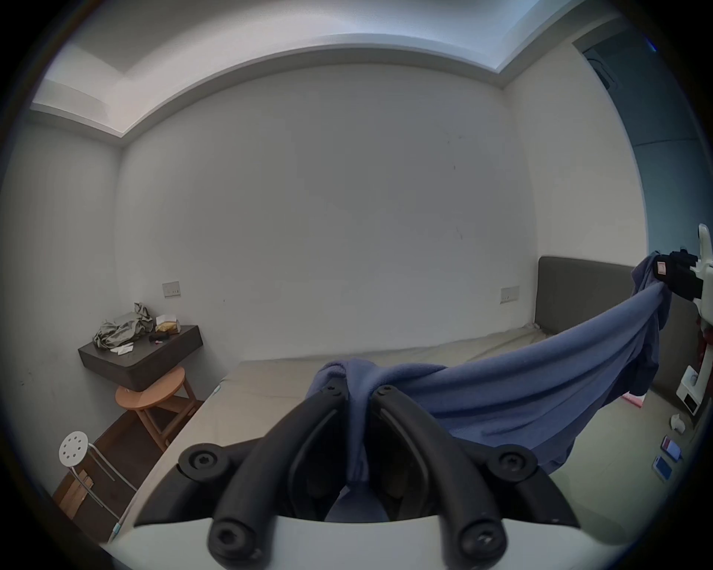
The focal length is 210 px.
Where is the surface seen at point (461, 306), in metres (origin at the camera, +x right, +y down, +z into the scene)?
(0.614, 0.119, 1.147)

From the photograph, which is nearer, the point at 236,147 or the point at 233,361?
the point at 236,147

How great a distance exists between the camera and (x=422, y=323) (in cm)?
114.9

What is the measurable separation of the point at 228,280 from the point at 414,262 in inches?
40.80

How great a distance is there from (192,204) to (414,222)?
130.6 cm

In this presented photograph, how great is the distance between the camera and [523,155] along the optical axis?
3.301 feet

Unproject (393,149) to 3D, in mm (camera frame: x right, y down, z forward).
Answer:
(198, -739, 982)

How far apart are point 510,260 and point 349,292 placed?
3.400 ft

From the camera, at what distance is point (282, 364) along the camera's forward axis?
3.555 feet

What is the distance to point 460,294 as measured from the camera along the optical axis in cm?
113.4

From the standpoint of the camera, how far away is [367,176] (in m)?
1.000

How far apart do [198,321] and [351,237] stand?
108.8cm

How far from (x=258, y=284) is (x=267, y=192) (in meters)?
0.500

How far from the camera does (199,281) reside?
1.046m

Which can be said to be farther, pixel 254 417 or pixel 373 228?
pixel 373 228

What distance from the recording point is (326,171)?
984 millimetres

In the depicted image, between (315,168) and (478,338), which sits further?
(478,338)

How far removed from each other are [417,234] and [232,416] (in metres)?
1.228

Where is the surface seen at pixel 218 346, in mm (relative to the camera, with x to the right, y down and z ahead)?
(-877, 385, 1123)

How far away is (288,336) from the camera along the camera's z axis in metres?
1.123

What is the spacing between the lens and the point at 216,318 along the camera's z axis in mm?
1091

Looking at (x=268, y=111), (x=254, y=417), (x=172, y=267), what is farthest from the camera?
(x=172, y=267)

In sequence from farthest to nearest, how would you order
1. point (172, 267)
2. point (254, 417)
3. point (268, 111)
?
point (172, 267) > point (268, 111) > point (254, 417)
